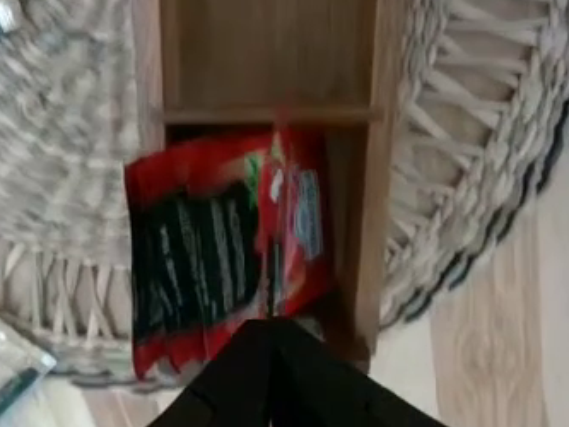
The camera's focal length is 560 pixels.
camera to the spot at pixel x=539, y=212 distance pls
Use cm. The spot at pixel x=539, y=212 has a depth from the camera of 23.6 cm.
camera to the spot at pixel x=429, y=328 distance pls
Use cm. The spot at pixel x=429, y=328 has a depth from the camera of 24.9 cm.
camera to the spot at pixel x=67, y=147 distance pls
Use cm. The spot at pixel x=67, y=147 has a depth from the camera of 22.3 cm.
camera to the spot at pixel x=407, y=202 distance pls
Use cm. The spot at pixel x=407, y=202 has a depth from the camera of 23.2 cm.
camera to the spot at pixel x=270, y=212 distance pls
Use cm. The spot at pixel x=270, y=212 has a depth from the camera of 17.5 cm.
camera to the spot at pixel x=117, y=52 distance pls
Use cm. The spot at pixel x=117, y=52 has a depth from the camera of 21.4 cm.
